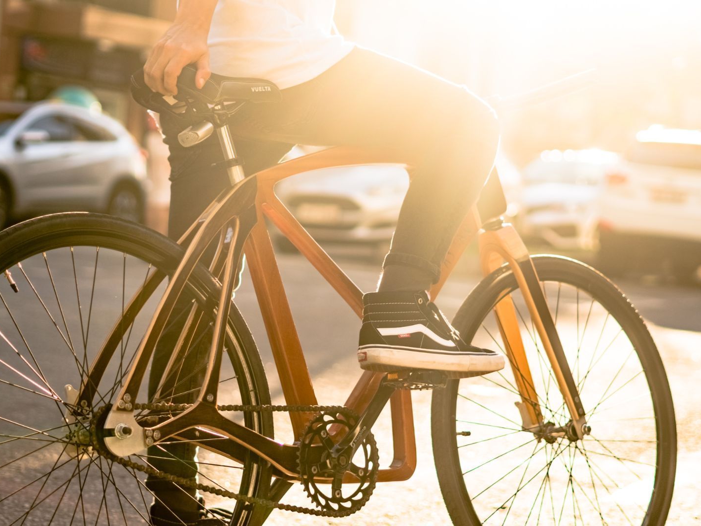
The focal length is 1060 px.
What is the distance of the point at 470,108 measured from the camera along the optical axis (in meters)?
2.54

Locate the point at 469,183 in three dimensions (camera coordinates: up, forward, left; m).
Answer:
(0.19, 2.52, -0.28)

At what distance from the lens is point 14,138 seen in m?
12.9

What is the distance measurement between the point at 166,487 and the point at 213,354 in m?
0.48

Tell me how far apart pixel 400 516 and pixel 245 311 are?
416 cm

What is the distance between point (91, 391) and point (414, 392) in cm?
317

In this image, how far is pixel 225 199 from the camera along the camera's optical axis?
2.34m

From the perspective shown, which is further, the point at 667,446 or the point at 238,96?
the point at 667,446

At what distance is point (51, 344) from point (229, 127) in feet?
2.17

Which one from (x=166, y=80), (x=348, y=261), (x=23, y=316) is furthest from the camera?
(x=348, y=261)

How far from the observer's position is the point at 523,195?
17499mm

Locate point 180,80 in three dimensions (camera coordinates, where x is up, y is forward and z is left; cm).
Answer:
(38, 222, 36)

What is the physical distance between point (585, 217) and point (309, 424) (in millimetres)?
15177

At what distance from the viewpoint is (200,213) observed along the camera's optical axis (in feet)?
8.56

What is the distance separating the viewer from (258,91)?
2.31 meters

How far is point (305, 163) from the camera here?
8.12 ft

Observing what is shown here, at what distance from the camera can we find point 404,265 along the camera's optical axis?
2.42 meters

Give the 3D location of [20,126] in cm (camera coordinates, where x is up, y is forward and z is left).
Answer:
(168, 1307, 406)

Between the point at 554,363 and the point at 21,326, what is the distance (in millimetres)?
1379

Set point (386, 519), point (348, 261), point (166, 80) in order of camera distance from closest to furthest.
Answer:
point (166, 80), point (386, 519), point (348, 261)

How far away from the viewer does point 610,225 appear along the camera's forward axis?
12.9 meters

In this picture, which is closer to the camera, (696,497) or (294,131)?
(294,131)

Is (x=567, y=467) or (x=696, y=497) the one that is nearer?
(x=567, y=467)
